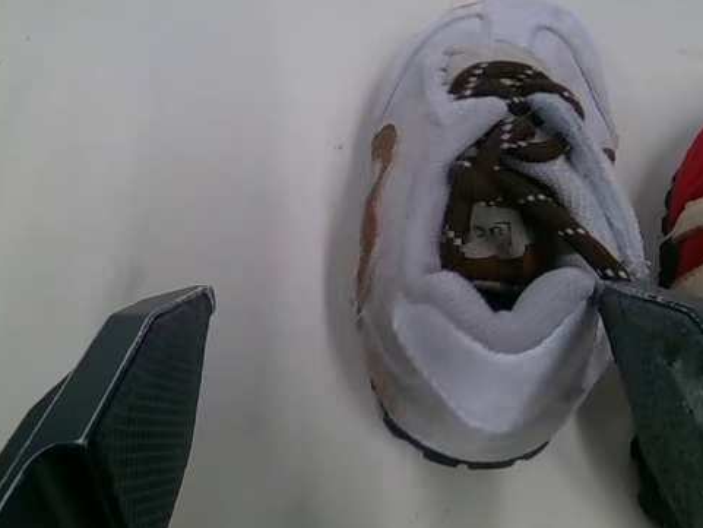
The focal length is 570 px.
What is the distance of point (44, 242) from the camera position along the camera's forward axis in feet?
0.576

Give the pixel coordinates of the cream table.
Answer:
[162, 146]

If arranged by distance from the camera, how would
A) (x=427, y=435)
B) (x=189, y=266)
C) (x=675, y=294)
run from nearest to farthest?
(x=675, y=294) < (x=427, y=435) < (x=189, y=266)

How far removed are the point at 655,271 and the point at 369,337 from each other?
102 mm

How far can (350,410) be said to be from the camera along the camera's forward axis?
5.84 inches

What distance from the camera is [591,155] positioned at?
126 millimetres

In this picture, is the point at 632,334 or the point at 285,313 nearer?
the point at 632,334

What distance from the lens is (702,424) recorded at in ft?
0.238

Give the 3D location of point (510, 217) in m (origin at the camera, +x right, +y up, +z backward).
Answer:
(0.034, 0.010, -0.124)

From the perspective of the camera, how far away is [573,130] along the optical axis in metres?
0.127

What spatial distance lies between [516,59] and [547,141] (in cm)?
2.7

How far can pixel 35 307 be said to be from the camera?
0.536 feet

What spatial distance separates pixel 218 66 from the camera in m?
0.218

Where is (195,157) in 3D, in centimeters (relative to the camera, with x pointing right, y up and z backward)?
(-5.3, 3.6, -19.4)

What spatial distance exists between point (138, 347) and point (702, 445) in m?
0.073

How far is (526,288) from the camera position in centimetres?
11.4

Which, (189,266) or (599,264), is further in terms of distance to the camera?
(189,266)

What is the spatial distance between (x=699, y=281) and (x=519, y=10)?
0.094 metres
